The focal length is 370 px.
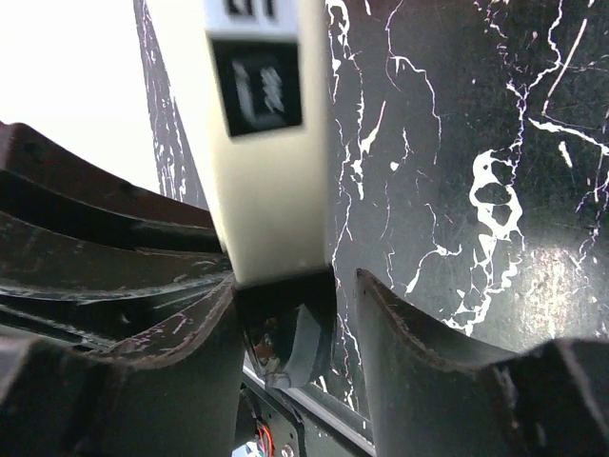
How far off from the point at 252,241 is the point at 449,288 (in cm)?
14.8

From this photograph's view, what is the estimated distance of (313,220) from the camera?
0.103 meters

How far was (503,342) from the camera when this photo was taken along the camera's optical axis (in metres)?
0.191

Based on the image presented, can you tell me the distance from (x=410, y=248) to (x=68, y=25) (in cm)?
59.6

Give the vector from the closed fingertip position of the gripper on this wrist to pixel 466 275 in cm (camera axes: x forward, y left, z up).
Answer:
(5.2, -8.8, -0.4)

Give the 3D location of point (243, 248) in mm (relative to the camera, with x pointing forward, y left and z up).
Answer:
(102, 18, -4)

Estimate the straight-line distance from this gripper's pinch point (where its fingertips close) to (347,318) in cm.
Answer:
14.9

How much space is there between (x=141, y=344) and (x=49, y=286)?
0.047m

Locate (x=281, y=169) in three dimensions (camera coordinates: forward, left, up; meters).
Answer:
(0.091, 0.007, 0.015)

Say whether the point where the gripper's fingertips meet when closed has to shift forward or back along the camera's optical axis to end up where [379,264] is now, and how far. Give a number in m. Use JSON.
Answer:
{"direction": "forward", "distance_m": 0.102}

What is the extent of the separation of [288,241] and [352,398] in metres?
0.240

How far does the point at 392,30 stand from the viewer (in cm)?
21.0

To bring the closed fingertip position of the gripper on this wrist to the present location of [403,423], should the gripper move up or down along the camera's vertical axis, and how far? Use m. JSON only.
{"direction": "down", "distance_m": 0.020}

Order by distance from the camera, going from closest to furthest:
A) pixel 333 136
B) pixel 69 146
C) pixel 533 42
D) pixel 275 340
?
pixel 275 340
pixel 533 42
pixel 333 136
pixel 69 146

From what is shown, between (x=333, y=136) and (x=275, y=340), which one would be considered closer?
(x=275, y=340)

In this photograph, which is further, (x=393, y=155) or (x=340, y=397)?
(x=340, y=397)

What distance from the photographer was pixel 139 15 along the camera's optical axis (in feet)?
1.752

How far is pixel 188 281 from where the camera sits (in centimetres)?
13.5

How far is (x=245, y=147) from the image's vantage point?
8.5cm

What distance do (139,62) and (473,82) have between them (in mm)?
552

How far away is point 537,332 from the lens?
6.98 inches

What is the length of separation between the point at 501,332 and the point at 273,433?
31.4 centimetres

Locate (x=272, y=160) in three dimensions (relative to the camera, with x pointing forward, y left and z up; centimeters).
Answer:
(8.9, 0.8, 1.7)

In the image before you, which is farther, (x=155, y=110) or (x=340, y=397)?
(x=155, y=110)

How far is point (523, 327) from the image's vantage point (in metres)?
0.182

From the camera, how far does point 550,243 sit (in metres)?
0.166

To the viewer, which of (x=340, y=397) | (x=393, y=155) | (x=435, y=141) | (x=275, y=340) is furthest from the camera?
(x=340, y=397)
